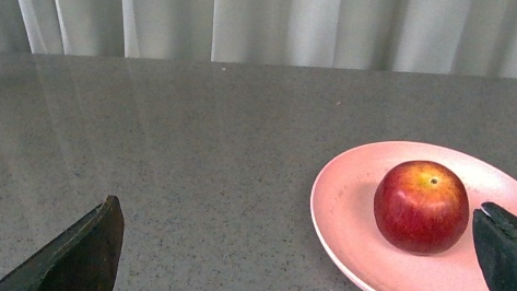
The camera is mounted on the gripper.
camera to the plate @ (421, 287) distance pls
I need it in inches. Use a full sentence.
From the viewpoint of this photo, the plate @ (421, 287) is 14.1 in away.
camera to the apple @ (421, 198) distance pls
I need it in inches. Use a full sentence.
From the viewpoint of this photo, the apple @ (421, 198) is 14.2 in away.
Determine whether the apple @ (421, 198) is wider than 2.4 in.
yep
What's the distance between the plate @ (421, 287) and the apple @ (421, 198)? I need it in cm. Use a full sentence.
The vector from the plate @ (421, 287) to the apple @ (421, 198) has a length of 7.3 cm.
